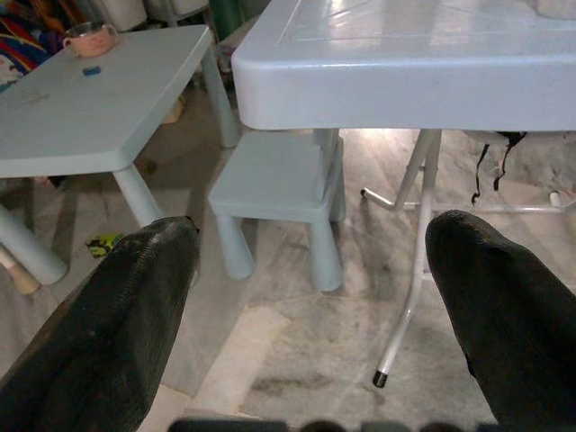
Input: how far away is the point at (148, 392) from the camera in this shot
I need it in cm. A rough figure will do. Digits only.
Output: 7
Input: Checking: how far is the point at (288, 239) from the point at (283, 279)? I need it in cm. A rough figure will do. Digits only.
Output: 13
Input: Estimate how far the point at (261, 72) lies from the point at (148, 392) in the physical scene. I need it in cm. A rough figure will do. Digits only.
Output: 19
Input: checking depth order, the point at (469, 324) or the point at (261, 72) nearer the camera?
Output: point at (469, 324)
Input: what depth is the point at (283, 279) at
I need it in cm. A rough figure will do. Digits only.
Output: 98
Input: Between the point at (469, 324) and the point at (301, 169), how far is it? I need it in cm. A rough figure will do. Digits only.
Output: 78
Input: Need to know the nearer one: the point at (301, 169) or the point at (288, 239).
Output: point at (301, 169)
